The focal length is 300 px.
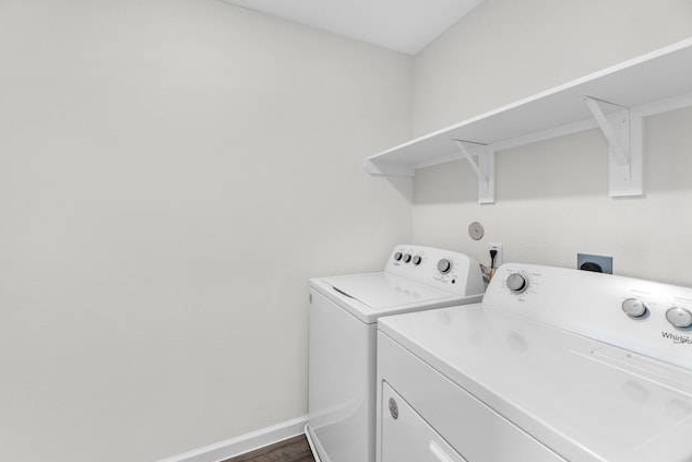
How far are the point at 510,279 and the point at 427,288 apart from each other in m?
0.40

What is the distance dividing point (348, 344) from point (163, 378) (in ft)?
3.10

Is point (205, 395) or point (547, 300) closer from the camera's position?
point (547, 300)

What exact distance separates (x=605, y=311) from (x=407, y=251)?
95 cm

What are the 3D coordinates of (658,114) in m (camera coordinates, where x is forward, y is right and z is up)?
(0.91, 0.95, 0.36)

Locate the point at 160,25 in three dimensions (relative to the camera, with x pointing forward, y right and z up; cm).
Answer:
(138, -86, 95)

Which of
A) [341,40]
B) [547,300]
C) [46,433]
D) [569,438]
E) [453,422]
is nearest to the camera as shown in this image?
[569,438]

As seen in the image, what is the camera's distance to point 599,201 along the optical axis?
105cm

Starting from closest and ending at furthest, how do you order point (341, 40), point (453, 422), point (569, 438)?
1. point (569, 438)
2. point (453, 422)
3. point (341, 40)

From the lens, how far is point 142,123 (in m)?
1.36

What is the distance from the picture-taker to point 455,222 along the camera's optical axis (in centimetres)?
167

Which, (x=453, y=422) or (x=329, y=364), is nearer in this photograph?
(x=453, y=422)

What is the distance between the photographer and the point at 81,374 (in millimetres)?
1278

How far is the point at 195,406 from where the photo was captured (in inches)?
57.9

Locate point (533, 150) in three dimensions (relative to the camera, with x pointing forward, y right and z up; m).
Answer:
(1.27, 0.80, 0.34)

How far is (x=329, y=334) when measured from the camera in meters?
1.35

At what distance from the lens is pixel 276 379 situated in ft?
5.36

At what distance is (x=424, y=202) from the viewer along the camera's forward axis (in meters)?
1.92

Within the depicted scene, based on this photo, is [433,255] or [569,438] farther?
[433,255]

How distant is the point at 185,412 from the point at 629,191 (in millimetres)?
2033

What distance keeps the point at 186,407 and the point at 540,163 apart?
197 centimetres

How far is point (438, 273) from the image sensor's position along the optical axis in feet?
4.68

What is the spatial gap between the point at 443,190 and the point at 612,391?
50.6 inches
